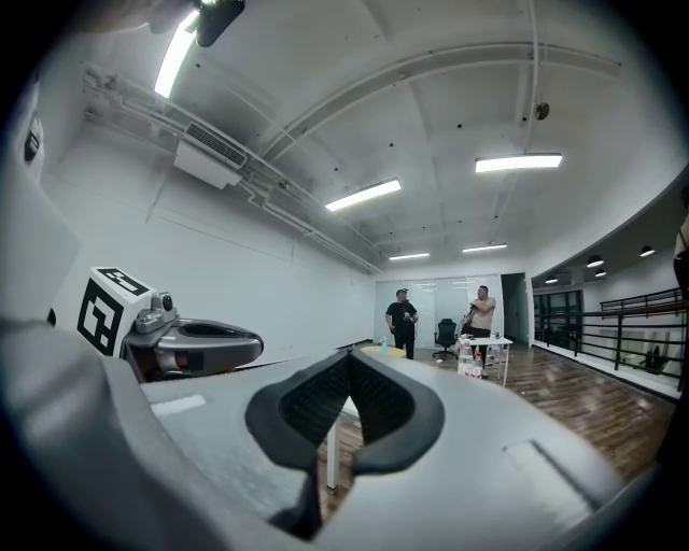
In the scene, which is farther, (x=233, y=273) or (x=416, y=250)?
(x=416, y=250)

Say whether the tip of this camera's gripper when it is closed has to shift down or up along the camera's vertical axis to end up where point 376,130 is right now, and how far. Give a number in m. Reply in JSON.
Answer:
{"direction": "up", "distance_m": 2.041}

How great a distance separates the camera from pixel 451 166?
7.612 feet

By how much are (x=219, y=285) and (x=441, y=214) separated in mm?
5087

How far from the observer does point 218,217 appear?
6.887ft

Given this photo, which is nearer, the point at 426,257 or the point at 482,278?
the point at 482,278

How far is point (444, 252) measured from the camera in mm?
5197

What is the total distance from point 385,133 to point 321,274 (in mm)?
3188

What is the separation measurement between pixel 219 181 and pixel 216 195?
1.339 feet

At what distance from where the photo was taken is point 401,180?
2.816 m

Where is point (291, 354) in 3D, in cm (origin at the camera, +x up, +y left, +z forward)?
(-170.6, 121.3, 298.5)

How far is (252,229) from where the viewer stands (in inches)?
103.00

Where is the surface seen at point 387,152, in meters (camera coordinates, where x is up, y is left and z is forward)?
(1.906, -0.581, 2.229)

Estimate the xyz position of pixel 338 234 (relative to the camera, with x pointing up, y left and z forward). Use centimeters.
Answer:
(102.7, 33.5, 440.6)

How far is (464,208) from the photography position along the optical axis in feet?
11.362

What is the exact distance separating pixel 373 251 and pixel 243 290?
170.71 inches

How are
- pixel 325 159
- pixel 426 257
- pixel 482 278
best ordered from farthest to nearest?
pixel 426 257 > pixel 482 278 > pixel 325 159

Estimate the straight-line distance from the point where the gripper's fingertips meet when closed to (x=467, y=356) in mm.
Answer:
1081

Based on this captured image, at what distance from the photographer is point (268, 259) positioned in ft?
9.345

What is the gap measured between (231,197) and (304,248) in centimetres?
180.5

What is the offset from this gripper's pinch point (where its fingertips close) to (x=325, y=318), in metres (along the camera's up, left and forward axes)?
(-1.124, 0.620, 3.832)

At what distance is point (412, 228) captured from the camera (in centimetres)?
478.4

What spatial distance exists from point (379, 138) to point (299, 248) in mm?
2615

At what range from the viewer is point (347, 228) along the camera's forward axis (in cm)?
465.8

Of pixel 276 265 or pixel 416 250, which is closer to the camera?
pixel 276 265

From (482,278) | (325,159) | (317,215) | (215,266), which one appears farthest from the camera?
(482,278)

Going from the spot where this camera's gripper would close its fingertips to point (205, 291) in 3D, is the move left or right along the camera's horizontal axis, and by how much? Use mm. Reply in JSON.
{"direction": "left", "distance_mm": 2127}
